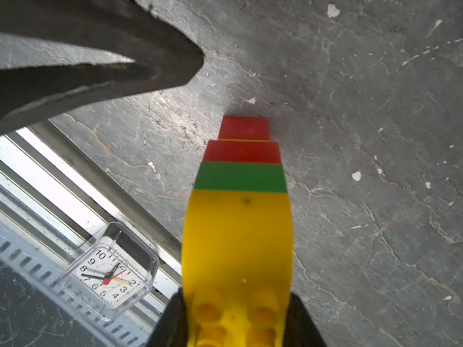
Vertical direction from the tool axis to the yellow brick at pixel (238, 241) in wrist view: Up
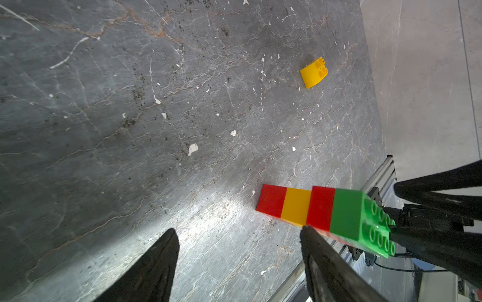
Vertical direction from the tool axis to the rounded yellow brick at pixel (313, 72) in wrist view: Up
